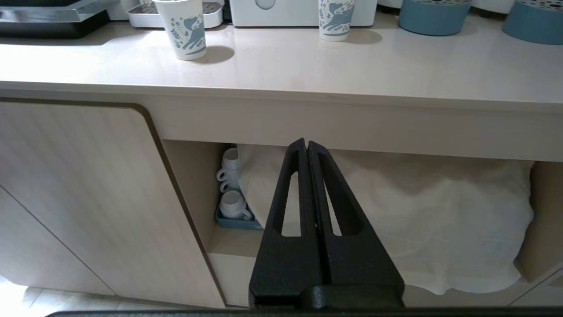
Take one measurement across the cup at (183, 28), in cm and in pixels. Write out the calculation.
Real size: about 5.9 cm
Edge pixels: (165, 30), (204, 27)
Apparent size = sqrt((204 - 165)^2 + (30 - 27)^2) = 39 px
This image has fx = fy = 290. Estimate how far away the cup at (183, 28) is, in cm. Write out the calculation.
Depth = focal length * real size / apparent size = 290 * 5.9 / 39 = 43.9 cm
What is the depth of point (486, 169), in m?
0.68
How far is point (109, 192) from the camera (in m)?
0.60
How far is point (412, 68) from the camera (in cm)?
44.4
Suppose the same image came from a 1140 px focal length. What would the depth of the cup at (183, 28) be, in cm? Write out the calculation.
Depth = focal length * real size / apparent size = 1140 * 5.9 / 39 = 172.5 cm
